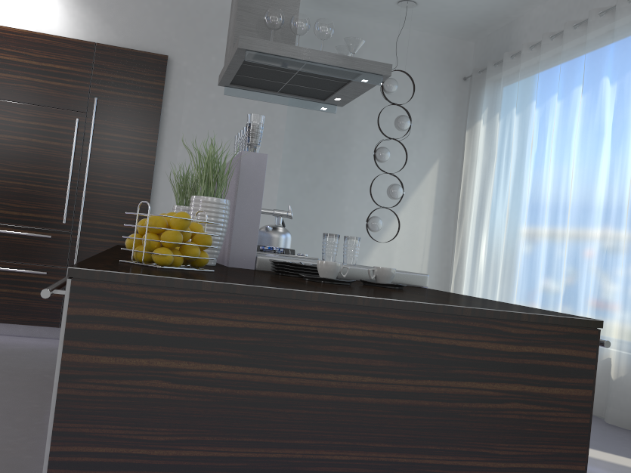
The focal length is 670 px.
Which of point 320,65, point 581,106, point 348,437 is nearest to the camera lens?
point 348,437

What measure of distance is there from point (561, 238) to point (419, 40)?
2.98m

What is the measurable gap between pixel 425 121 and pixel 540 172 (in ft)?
6.00

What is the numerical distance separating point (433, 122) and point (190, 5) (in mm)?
2938

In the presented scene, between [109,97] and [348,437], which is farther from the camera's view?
[109,97]

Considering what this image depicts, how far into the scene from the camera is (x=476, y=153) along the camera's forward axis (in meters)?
7.04

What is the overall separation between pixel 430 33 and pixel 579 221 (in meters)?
3.12

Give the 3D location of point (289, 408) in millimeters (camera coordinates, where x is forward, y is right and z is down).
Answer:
(1485, -59, 380)

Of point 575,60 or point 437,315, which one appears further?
point 575,60

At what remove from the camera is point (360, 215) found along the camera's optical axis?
716 centimetres

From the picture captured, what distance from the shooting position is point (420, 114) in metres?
7.33

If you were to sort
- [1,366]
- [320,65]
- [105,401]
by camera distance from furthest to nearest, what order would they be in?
[1,366] → [320,65] → [105,401]

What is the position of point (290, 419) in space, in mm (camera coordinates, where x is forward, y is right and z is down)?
(1486, -55, 405)

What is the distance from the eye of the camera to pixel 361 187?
23.5 ft

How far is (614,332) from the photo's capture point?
4747 millimetres

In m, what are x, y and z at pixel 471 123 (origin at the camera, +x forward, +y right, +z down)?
(7.14, 1.66, -1.20)

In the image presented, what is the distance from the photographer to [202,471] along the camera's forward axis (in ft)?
4.71

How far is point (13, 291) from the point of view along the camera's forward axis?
5.43 meters

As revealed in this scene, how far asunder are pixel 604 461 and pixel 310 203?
159 inches

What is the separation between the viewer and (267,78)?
14.3 ft

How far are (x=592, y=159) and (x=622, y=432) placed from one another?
79.6 inches

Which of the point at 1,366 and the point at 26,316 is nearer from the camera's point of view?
the point at 1,366

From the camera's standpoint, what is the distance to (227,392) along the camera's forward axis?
145 cm
